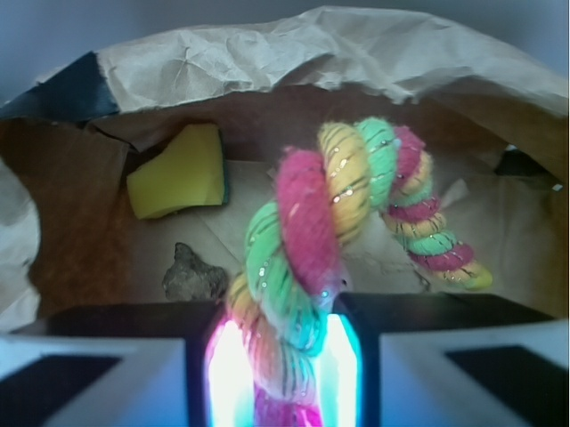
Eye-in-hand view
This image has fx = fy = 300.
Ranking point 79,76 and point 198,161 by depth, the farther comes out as point 198,161.
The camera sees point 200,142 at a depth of 22.3 centimetres.
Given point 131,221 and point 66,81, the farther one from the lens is point 131,221.
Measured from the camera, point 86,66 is 9.9 centimetres away.
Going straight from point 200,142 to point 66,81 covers 12.4 centimetres.
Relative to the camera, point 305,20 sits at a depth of 10.8 centimetres.
